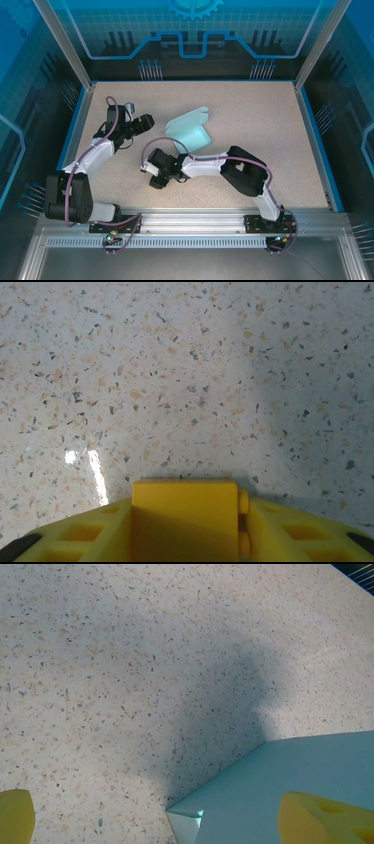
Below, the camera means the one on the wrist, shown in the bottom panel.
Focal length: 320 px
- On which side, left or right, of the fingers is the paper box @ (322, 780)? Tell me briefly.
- Easy: right.
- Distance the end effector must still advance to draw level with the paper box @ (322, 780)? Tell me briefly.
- About 9.4 cm along the axis.
